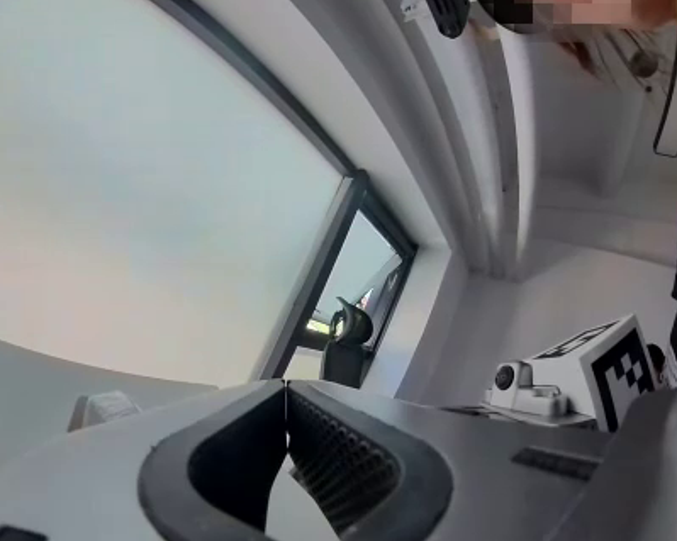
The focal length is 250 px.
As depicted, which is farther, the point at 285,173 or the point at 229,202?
the point at 285,173

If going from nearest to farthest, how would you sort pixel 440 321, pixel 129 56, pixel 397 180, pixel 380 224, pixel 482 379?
1. pixel 129 56
2. pixel 397 180
3. pixel 380 224
4. pixel 440 321
5. pixel 482 379

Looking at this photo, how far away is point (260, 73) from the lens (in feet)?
2.414

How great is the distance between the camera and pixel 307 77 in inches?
29.43

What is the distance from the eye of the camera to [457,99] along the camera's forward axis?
0.849 metres

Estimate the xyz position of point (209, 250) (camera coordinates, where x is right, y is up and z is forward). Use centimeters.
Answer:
(-46.3, 7.2, 84.4)

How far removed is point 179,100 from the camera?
624mm

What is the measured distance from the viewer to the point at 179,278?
77.7 cm

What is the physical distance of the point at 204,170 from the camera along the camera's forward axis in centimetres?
75.8

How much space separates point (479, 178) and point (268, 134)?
1.077 meters

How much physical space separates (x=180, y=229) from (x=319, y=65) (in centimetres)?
71.8

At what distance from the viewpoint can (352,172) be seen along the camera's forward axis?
124.6cm

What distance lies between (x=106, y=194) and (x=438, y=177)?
1.515 metres

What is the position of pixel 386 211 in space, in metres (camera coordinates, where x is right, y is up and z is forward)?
(0.291, 0.354, 1.528)

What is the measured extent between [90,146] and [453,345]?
2927 mm

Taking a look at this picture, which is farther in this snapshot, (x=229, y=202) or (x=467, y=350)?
(x=467, y=350)

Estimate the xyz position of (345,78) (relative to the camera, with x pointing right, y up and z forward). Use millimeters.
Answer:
(43, 619, 712)

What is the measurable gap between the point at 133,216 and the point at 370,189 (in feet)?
3.706

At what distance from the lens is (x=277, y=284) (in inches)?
44.61

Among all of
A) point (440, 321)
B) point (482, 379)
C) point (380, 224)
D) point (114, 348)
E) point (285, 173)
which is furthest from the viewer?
point (482, 379)

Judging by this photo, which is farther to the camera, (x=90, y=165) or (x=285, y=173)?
(x=285, y=173)

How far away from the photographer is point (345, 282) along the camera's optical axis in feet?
5.416

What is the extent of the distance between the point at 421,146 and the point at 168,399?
134.5cm
